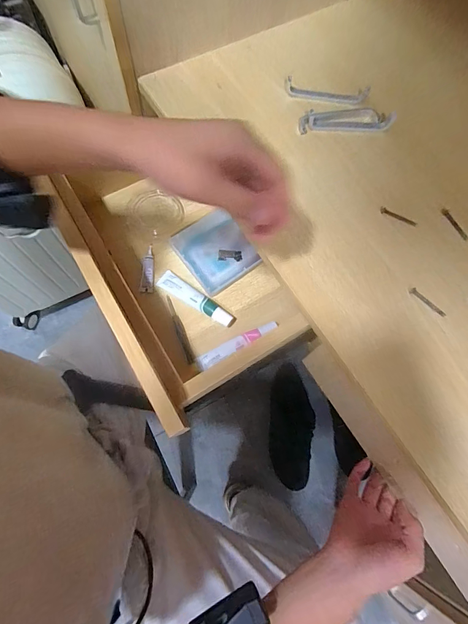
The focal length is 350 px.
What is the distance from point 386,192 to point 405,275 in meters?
0.10

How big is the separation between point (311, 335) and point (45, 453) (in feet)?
1.10

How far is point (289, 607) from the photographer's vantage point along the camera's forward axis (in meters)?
0.34

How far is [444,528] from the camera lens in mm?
380

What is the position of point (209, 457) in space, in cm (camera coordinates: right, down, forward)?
(-6.8, 39.1, 95.1)

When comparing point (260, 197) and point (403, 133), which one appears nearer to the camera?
point (260, 197)

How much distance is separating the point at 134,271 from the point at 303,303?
0.26 m

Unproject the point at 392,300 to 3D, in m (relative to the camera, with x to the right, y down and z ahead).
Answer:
(0.159, -0.013, 0.356)

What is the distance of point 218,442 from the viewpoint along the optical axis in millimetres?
967

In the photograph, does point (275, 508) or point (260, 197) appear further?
point (275, 508)

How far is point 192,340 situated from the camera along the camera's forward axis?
0.47 m

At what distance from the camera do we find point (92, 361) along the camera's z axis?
540 mm

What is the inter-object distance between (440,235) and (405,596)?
65.5cm

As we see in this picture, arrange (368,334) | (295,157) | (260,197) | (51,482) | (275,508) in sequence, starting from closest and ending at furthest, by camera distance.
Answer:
1. (260,197)
2. (51,482)
3. (368,334)
4. (295,157)
5. (275,508)

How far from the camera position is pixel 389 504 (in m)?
0.46

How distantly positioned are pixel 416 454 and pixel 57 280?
0.88 meters

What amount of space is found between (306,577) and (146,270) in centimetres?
40.1

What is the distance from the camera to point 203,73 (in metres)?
0.45

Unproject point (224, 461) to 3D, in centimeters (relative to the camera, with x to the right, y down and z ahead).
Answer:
(-2.9, 40.5, 96.3)

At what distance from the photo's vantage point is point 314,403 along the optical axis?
1.05 metres

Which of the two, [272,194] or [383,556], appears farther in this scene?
[383,556]

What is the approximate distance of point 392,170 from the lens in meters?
0.41

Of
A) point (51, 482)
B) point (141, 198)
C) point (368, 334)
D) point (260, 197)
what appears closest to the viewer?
point (260, 197)
